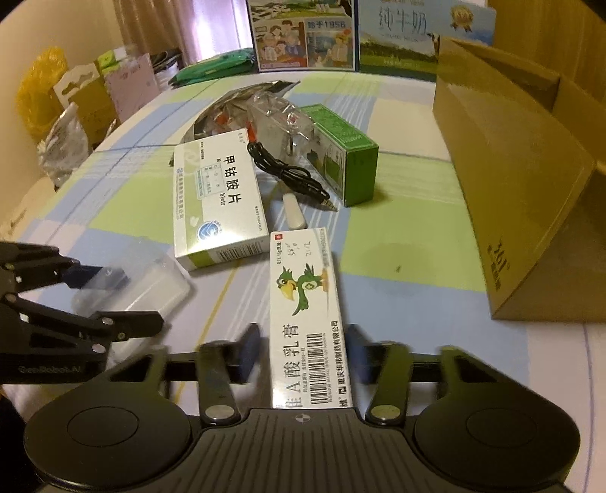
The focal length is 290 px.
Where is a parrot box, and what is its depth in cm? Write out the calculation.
Location: (307, 315)
Endpoints: (269, 320), (341, 317)
Apparent size = sqrt((341 - 269)**2 + (320 - 317)**2) = 72 px
True size ~ 3.5 cm
Depth = focal length * true size / apparent size = 290 * 3.5 / 72 = 14.1 cm
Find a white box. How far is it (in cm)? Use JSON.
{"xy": [216, 204], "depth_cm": 20.5}
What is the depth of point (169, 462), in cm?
3.9
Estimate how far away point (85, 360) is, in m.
0.096
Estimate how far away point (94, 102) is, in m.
0.813
